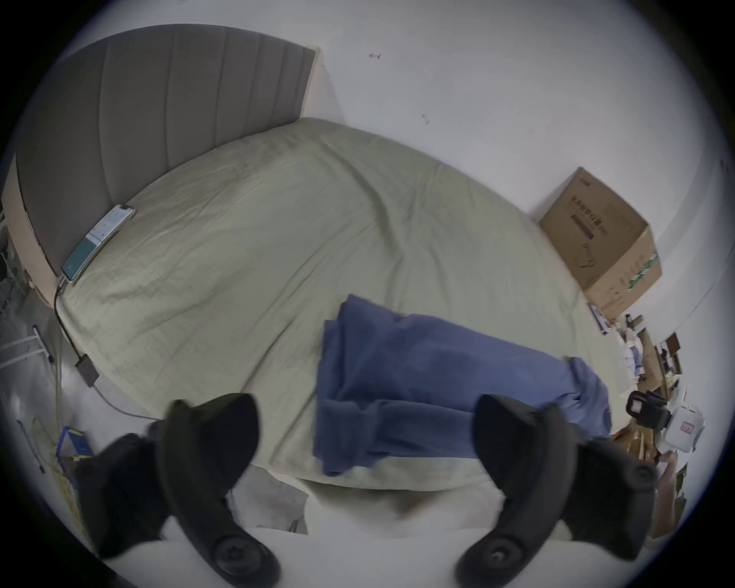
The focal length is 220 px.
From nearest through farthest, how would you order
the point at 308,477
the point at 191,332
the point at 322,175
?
the point at 308,477 < the point at 191,332 < the point at 322,175

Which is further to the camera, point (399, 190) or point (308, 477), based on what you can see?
point (399, 190)

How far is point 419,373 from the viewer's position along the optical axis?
0.684 feet

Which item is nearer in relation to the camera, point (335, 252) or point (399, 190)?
point (335, 252)

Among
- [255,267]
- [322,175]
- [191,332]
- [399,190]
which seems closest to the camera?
[191,332]

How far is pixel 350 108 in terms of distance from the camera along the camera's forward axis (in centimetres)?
78.9

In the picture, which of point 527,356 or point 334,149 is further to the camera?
point 334,149

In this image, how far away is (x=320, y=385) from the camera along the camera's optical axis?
175mm

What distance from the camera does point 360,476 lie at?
0.140 metres

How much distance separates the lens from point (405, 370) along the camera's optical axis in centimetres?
20.6

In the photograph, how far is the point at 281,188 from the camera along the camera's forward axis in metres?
0.334

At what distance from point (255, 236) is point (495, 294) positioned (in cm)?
39.8

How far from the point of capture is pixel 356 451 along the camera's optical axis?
144 mm

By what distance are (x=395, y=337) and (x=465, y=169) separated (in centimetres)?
111.4

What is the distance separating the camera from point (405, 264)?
31.1cm

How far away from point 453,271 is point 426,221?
0.439 feet

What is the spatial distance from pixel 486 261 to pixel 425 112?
86.1 centimetres

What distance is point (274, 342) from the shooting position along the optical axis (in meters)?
0.186

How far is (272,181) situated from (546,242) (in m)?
1.166

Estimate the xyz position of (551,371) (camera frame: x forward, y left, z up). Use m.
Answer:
(0.274, -0.318, -0.132)

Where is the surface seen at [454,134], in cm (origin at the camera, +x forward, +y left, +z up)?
(82.0, -42.3, 78.1)

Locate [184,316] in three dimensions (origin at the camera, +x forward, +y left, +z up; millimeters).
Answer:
(163, 179, -21)

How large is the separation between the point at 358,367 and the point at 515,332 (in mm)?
284
